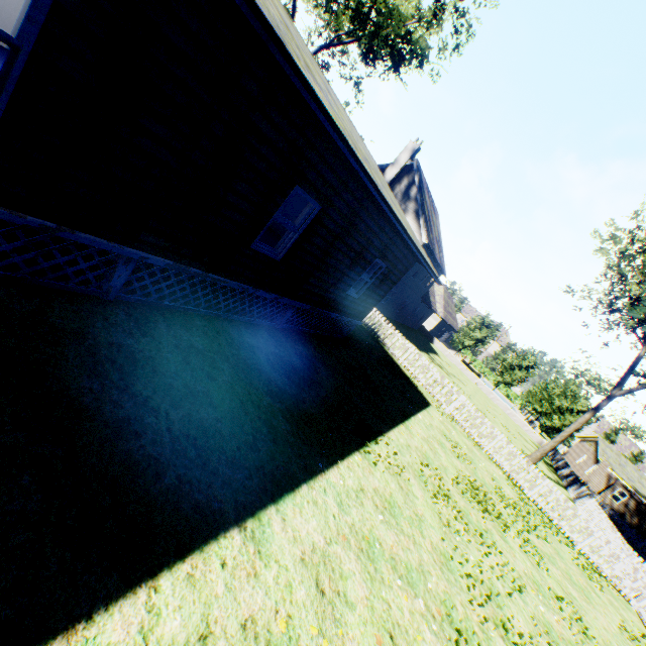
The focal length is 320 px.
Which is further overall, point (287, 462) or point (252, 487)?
point (287, 462)

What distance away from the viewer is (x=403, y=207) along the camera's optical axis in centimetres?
2627

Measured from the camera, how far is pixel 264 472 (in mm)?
5027

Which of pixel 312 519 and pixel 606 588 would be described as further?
pixel 606 588

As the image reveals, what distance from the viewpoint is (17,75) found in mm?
3207

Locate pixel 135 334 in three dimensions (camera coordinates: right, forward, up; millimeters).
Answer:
(-3143, 5422, -195)

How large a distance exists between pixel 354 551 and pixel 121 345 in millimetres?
4850

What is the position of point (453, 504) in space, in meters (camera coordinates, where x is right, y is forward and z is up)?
(3.61, 8.93, -5.01)

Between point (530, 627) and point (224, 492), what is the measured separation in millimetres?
7505

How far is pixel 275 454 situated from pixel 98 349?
317 centimetres

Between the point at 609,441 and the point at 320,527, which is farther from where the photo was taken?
the point at 609,441

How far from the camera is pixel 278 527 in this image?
4422mm

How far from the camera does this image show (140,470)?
3732 mm

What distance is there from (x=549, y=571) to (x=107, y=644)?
41.1ft

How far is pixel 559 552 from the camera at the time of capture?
39.7 ft

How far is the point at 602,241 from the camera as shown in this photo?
984 inches

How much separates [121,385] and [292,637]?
3.65 meters

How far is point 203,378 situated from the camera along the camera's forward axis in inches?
227

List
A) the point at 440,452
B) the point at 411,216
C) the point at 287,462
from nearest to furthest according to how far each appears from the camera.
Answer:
1. the point at 287,462
2. the point at 440,452
3. the point at 411,216

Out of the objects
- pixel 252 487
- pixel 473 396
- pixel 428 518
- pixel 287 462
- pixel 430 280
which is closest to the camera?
pixel 252 487

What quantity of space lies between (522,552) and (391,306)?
75.1 ft

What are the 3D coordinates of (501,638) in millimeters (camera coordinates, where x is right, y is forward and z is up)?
(3240, 5875, -5737)

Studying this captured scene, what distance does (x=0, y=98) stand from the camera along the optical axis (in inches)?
128
